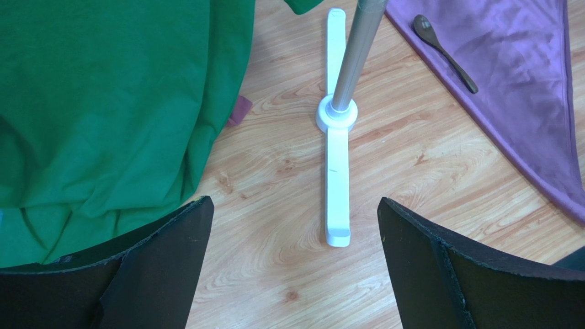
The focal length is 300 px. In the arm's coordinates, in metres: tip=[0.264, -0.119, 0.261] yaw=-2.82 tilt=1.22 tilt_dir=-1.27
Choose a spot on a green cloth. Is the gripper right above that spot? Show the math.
Green cloth: at (122, 69)
Where the gripper would land: (288, 247)
Offset right in the picture ≈ -0.158 m
Offset up in the picture ≈ 0.144 m
Picture right, in the arm's axes = (cos(yaw), sin(yaw)) = (cos(-2.82), sin(-2.82)) = (-0.949, -0.316)
Picture up, in the arm's axes = (-sin(yaw), cos(yaw)) = (0.316, -0.949)
Move = offset right × picture right + offset up × picture up = -0.158 × (-0.949, -0.316) + 0.144 × (0.316, -0.949) = (0.195, -0.087) m
Target = tip + move = (0.264, -0.119) + (0.195, -0.087) = (0.459, -0.206) m
Length of the move = √(0.195² + (-0.087)²) = 0.214 m
Lined up (within 0.02 m)? 0.214 ≥ 0.02, so no
